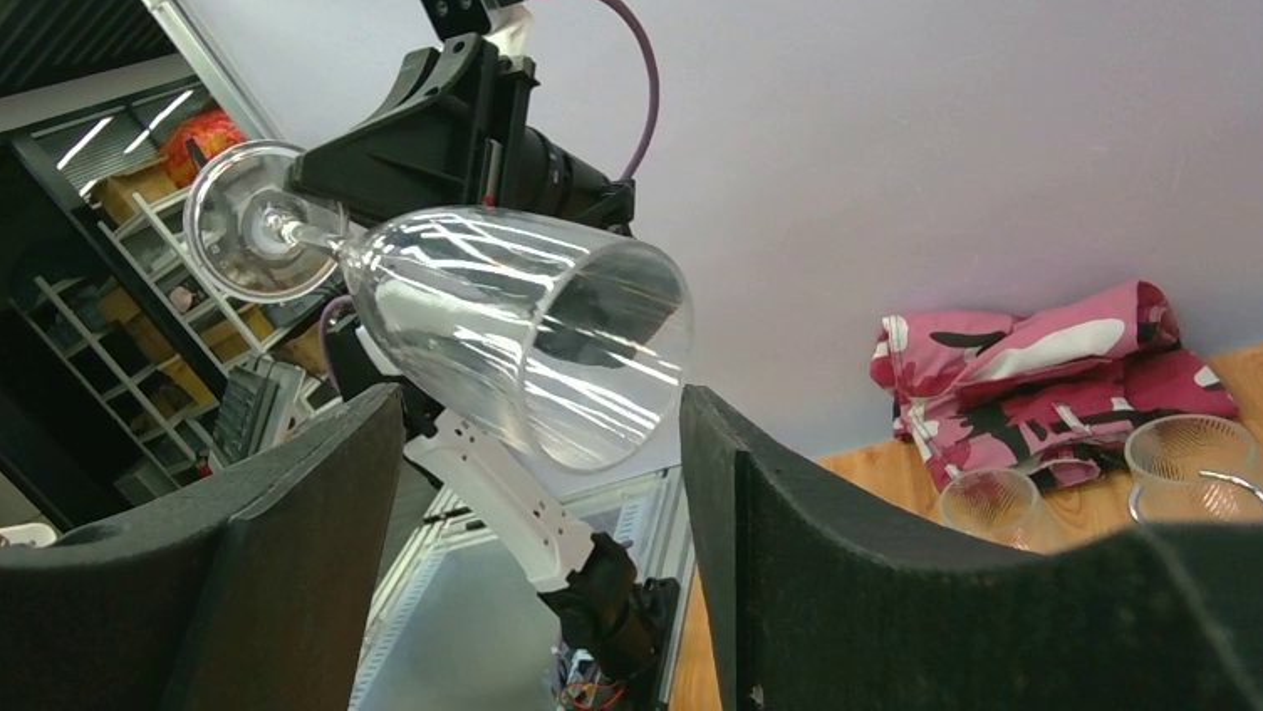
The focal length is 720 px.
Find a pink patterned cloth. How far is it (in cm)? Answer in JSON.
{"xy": [1022, 391], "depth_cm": 69.7}
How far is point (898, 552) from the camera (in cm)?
6.5
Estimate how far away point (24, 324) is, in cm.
412.3
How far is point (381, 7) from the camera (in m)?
0.803
